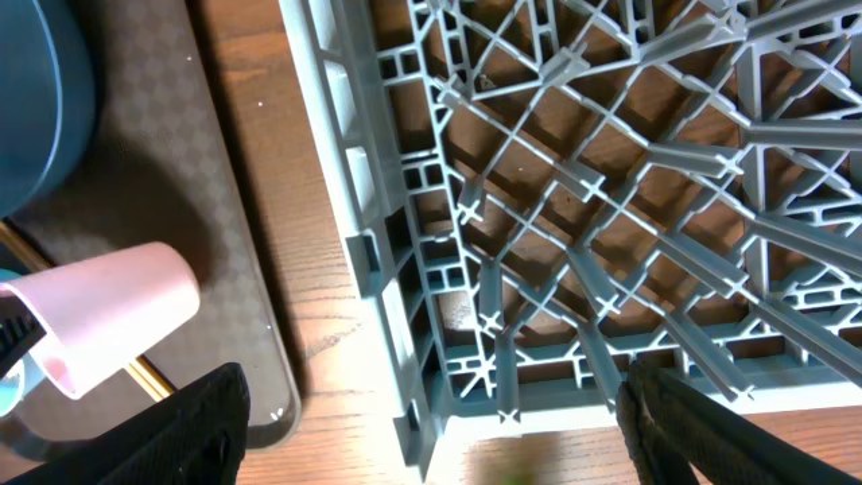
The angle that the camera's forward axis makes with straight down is 17 deg.
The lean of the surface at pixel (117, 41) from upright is 90 deg.
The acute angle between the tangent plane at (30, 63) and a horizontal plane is 3 deg.
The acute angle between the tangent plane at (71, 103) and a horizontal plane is 76 deg.
